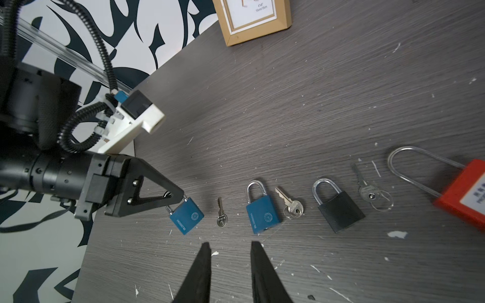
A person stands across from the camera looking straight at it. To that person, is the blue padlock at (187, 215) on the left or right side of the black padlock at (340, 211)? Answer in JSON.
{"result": "right"}
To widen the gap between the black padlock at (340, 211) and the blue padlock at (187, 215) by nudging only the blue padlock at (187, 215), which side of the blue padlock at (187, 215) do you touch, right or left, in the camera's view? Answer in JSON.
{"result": "right"}
